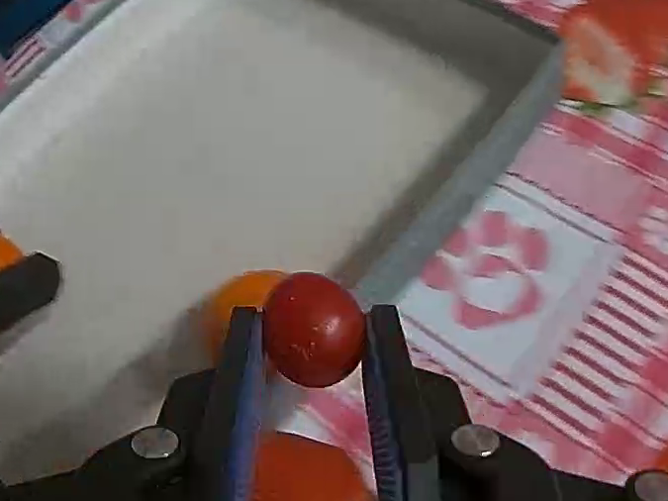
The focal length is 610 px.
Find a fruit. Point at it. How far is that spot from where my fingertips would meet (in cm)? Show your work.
Where the fingertips would meet: at (314, 340), depth ≈ 12.9 cm
Fruit: at (244, 285), depth ≈ 18.8 cm
Ahead = object depth - fingertip depth = 18.8 - 12.9 = 5.9 cm
Right of the fingertips ≈ -2.1 cm
Down from the fingertips ≈ -0.1 cm
Distance = √(ahead² + right² + down²) = √(5.9² + (-2.1)² + (-0.1)²) = 6.3 cm
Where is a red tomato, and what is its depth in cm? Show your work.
Position in the image: (316, 330)
Opposite edges: (314, 273), (314, 387)
Size in pixels = 387 - 273 = 114 px
True size ≈ 2.2 cm
Distance = focal length · true size / size in pixels = 610 · 2.2 / 114 = 11.8 cm
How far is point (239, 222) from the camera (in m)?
0.240
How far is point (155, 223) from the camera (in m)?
0.252
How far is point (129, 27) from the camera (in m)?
0.315
